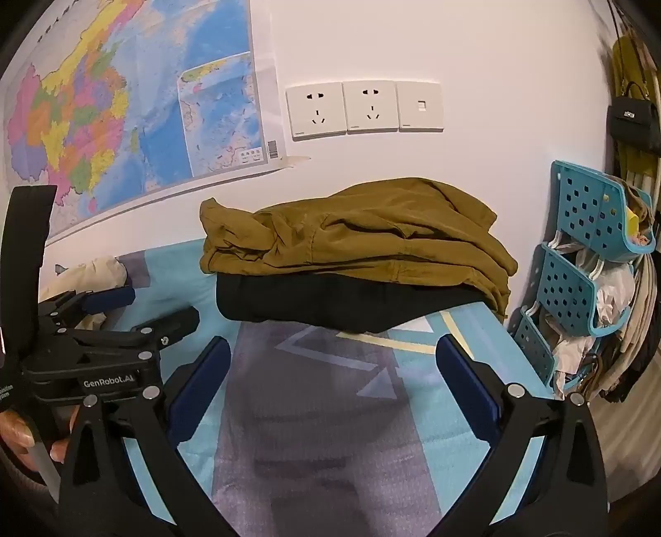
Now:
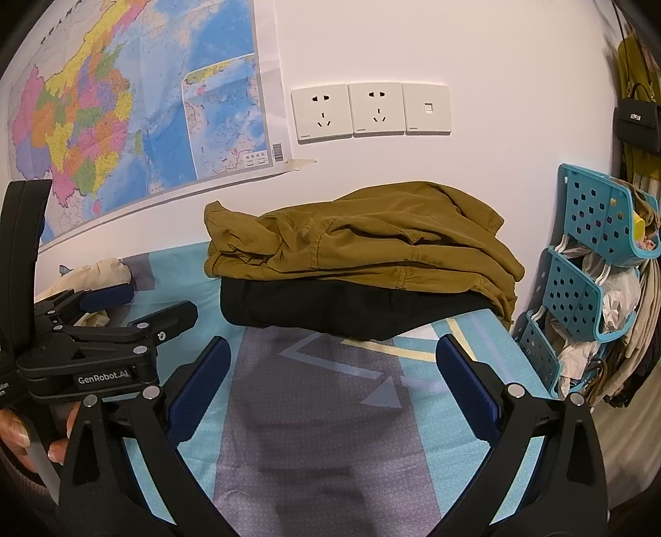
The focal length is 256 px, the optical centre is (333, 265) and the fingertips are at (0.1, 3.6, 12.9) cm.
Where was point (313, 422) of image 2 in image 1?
[309, 415]
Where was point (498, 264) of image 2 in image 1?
[490, 258]
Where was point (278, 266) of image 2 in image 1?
[273, 261]
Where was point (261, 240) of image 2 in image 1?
[256, 236]
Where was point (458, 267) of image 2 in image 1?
[451, 260]
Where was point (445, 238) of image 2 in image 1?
[437, 232]
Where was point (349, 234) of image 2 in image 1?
[343, 229]
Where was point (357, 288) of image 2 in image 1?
[351, 281]
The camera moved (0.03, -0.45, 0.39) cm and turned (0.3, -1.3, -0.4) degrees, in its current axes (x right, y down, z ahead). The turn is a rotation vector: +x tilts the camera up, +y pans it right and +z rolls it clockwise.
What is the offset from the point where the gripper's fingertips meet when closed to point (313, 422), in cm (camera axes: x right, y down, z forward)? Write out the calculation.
Same point in image 1: (309, 415)
Lens distortion: too large to triangulate
Depth by eye ≈ 17.4 cm
Right of the camera ≈ -1.6 cm
Down from the camera ≈ 12.5 cm
Offset = (right, down, depth) - fingertips = (-1.6, 12.5, 17.4) - (0.1, 3.6, 12.9) = (-1.7, 8.9, 4.5) cm
Between the fingers? no
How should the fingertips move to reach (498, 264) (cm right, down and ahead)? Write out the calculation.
Same point in image 1: (490, 258)
Lens distortion: too large to triangulate
Depth by eye ≈ 28.1 cm
Right of the camera ≈ 21.4 cm
Down from the camera ≈ -0.1 cm
Offset = (right, down, depth) - fingertips = (21.4, -0.1, 28.1) - (0.1, 3.6, 12.9) = (21.3, -3.7, 15.2) cm
Between the fingers? no
